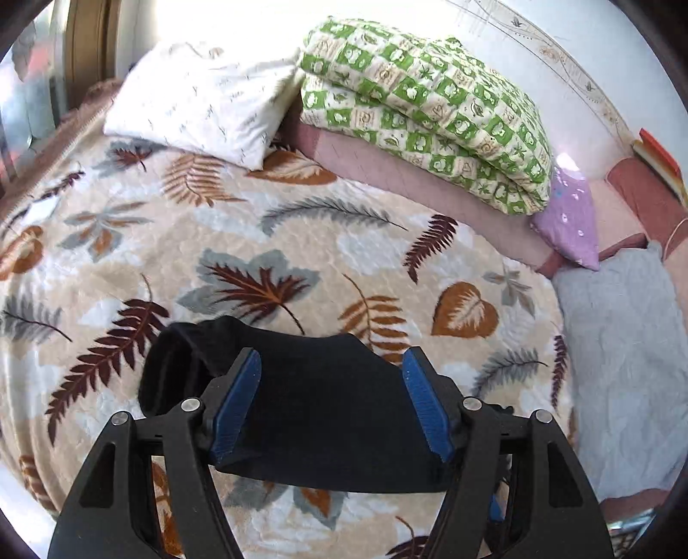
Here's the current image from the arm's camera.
the blanket @ (257, 224) observed depth: 36 centimeters
camera depth of the white pillow @ (202, 103): 34 centimeters
foreground pick, the green checked quilt @ (430, 108) vs the surface at (497, 434): the surface at (497, 434)
d(the black pants @ (318, 412), the green checked quilt @ (430, 108)): 40 centimeters
straight-line distance the white pillow @ (202, 103) to the blanket @ (257, 224): 25 centimeters
the black pants @ (318, 412) depth (from camera): 24 centimeters
